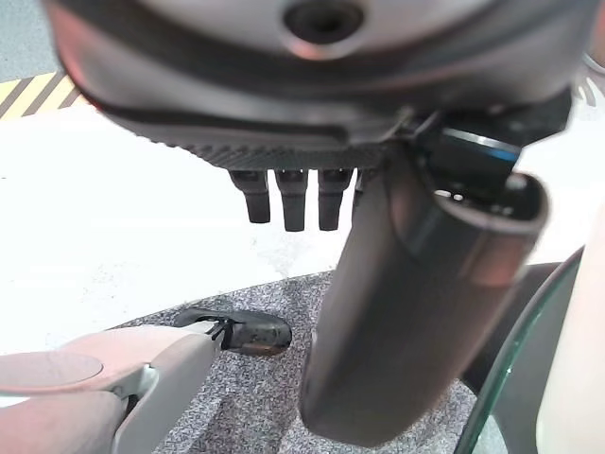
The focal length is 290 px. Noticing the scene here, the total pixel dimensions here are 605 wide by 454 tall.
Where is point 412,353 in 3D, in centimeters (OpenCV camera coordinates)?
(2.5, 2.9, 7.3)

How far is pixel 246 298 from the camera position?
0.518 meters

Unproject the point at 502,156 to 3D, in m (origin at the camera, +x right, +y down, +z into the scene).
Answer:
(0.036, -0.016, 0.054)

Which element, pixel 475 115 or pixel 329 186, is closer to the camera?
pixel 475 115

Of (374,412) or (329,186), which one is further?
(329,186)

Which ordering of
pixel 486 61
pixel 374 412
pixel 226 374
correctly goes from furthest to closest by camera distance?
pixel 226 374
pixel 374 412
pixel 486 61

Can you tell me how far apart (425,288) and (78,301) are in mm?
612

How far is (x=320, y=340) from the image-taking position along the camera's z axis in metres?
0.095

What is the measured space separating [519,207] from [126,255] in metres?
0.596

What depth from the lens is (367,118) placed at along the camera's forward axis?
56 mm

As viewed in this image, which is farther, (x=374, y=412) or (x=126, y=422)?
(x=126, y=422)

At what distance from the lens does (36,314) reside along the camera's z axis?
46.9 centimetres

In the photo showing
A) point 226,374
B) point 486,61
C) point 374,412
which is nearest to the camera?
point 486,61

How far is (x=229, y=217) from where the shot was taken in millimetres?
551

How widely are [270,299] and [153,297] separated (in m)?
0.206

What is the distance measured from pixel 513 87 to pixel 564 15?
1.1cm

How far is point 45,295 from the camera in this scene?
0.477m

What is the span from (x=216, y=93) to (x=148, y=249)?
551 millimetres

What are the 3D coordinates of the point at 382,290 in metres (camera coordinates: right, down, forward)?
(0.016, 0.013, 0.069)

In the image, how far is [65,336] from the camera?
470 millimetres

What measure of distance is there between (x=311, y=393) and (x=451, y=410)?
0.580 metres

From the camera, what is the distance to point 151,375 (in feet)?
0.581

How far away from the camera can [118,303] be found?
0.492 meters
